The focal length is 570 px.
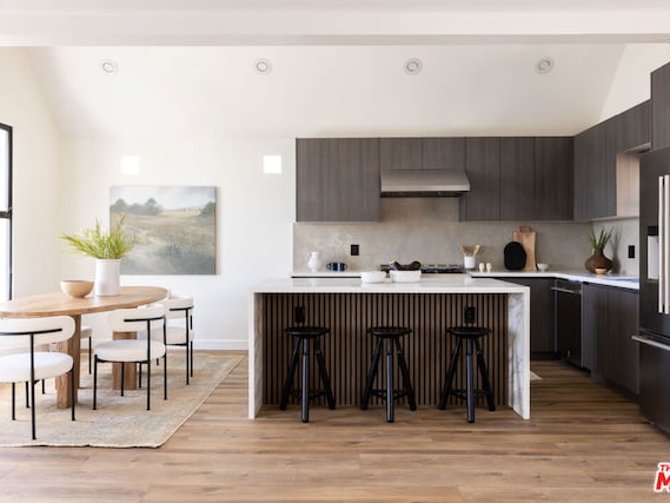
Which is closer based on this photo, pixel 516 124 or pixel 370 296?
pixel 370 296

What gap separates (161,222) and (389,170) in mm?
2706

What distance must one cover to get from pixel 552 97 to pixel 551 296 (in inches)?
83.5

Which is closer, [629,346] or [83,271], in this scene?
[629,346]

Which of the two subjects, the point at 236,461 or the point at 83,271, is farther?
the point at 83,271

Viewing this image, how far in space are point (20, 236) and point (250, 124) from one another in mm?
2680

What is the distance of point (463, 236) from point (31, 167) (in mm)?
4836

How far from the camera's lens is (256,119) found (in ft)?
20.9

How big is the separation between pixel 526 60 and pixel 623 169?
145 centimetres

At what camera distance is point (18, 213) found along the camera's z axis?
19.1 ft

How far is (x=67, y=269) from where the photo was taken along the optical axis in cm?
666

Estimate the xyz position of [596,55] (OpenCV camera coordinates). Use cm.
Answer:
(259, -194, 563)

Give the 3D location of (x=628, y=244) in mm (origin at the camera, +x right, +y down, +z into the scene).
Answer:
(2938, -71, 5690)

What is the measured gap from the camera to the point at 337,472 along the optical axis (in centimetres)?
304

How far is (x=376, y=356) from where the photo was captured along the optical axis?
399 centimetres

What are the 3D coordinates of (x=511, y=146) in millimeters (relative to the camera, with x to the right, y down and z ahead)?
(1948, -1156, 6264)

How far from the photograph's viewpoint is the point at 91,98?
622 cm

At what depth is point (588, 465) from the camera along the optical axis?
123 inches

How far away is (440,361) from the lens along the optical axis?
14.1 ft

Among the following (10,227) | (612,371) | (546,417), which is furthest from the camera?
(10,227)

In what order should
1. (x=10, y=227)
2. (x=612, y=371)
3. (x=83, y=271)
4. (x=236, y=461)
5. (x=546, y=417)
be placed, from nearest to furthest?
1. (x=236, y=461)
2. (x=546, y=417)
3. (x=612, y=371)
4. (x=10, y=227)
5. (x=83, y=271)

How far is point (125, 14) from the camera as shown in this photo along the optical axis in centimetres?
312

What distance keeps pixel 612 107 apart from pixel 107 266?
522 cm
